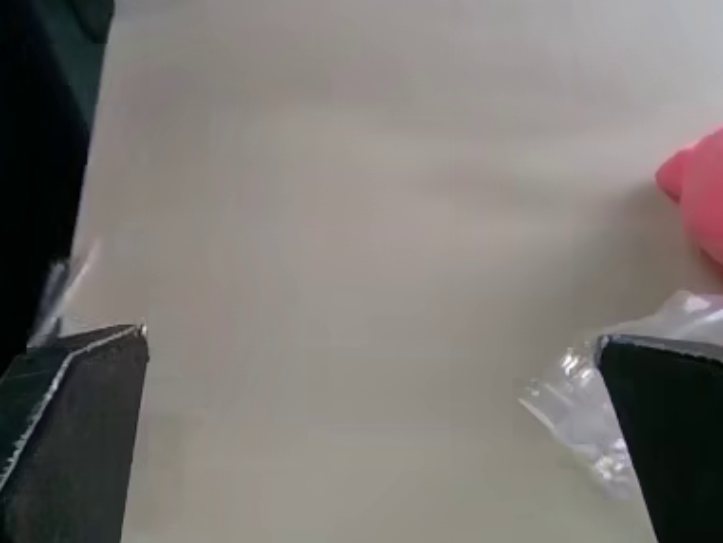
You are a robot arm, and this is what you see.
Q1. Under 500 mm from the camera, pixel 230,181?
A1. yep

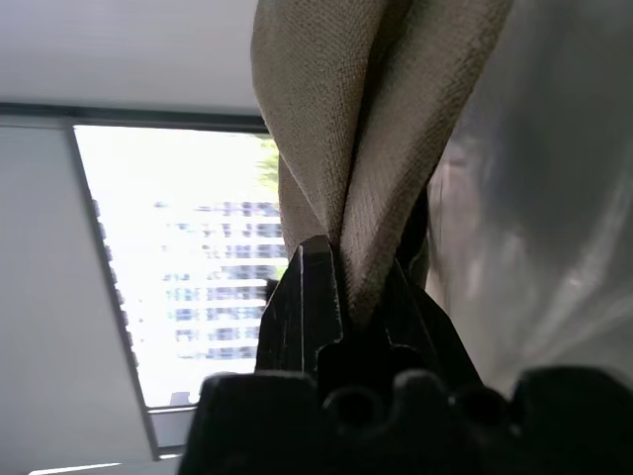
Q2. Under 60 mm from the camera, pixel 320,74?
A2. nope

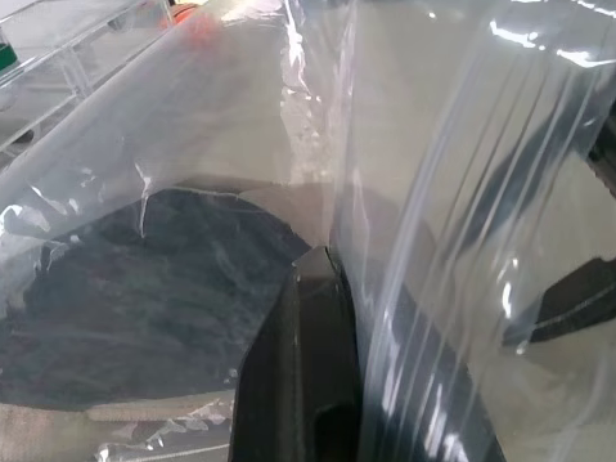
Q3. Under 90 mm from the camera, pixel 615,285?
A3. nope

